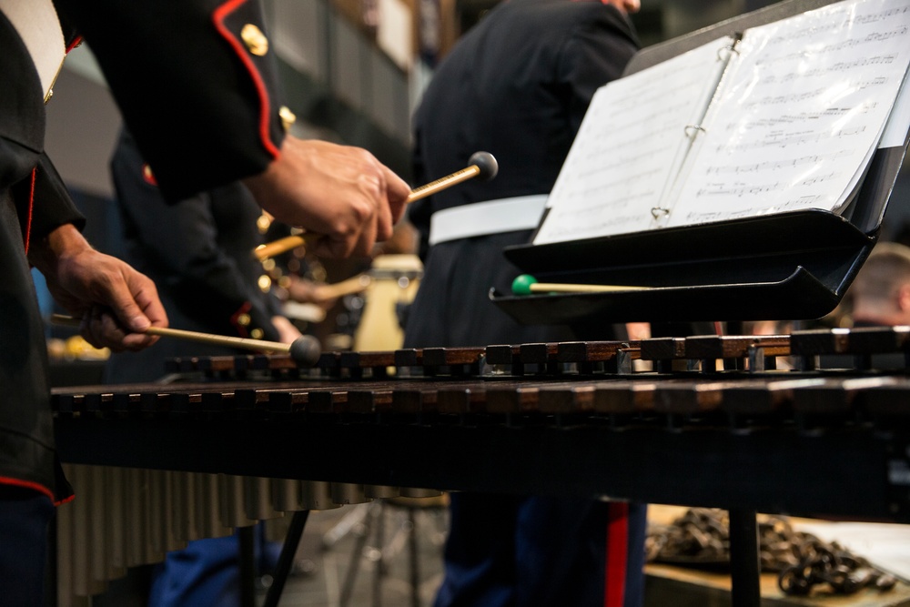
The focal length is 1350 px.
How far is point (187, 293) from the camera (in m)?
2.255
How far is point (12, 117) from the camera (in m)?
1.184
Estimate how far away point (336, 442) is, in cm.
127.8
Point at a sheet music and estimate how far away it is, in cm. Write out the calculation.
Location: (631, 146)
Opposite edges: (558, 241), (725, 37)
Apparent span = √((725 - 558)² + (241 - 37)²) = 264 px
Real span ≈ 33.1 cm
Distance from the camera = focal length × real span / apparent span = 1350 × 33.1 / 264 = 169.3 cm
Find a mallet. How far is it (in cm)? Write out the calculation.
Location: (295, 349)
Opposite edges: (51, 318), (320, 352)
Apparent span = √((320 - 51)² + (352 - 318)²) = 271 px
Real span ≈ 31.4 cm
Distance from the camera = focal length × real span / apparent span = 1350 × 31.4 / 271 = 156.4 cm
